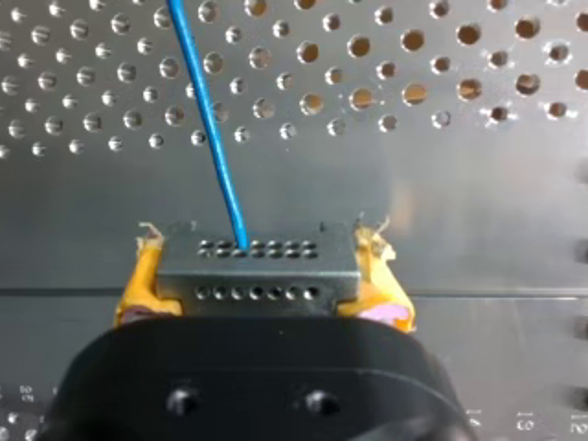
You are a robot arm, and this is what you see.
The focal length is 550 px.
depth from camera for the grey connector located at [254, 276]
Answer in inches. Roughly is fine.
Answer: Approximately 5 inches
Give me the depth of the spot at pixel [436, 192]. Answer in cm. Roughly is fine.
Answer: Approximately 22 centimetres
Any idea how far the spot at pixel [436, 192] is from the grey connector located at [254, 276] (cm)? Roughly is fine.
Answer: Approximately 13 centimetres
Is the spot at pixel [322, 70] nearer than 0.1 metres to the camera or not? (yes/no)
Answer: No
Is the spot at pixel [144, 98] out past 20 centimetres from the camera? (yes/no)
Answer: Yes
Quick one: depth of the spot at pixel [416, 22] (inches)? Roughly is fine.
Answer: Approximately 8 inches
